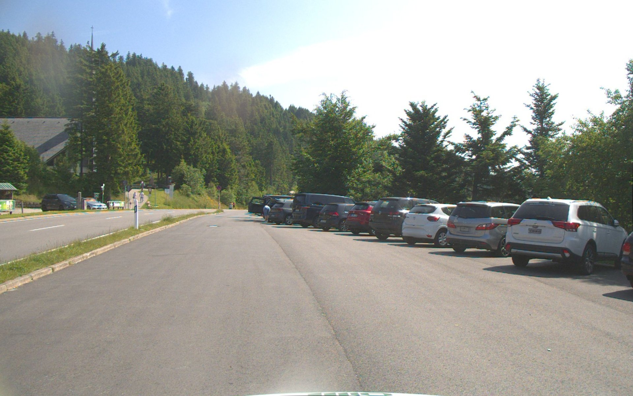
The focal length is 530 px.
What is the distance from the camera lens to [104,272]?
10.3 m

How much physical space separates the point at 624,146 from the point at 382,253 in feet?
32.6

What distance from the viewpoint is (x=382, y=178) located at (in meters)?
40.8

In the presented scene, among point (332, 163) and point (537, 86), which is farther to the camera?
point (332, 163)

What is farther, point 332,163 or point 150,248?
point 332,163

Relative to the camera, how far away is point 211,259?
12754 millimetres

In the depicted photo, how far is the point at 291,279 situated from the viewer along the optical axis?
386 inches

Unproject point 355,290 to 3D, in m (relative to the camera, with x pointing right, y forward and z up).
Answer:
(0.56, 8.85, -1.51)

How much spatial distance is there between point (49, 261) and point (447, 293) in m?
7.73

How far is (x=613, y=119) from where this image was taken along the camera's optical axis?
65.1 feet

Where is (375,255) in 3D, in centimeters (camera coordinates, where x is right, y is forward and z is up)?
(146, 1445, -156)

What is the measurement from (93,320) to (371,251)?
32.9 feet

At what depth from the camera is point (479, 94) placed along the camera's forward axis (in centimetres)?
3373

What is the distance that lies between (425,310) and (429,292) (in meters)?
1.46

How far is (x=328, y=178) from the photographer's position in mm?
40493

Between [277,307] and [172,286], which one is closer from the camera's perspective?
[277,307]

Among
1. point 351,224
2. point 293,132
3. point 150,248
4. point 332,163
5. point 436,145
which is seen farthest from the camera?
point 293,132

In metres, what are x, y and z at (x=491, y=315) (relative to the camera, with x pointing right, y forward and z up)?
(2.24, 7.03, -1.53)

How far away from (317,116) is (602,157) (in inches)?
1027

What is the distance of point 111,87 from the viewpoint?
244 ft

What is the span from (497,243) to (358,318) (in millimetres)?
10076

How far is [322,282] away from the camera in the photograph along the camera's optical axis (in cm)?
944

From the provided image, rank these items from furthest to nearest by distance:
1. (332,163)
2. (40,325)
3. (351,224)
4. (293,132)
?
(293,132), (332,163), (351,224), (40,325)
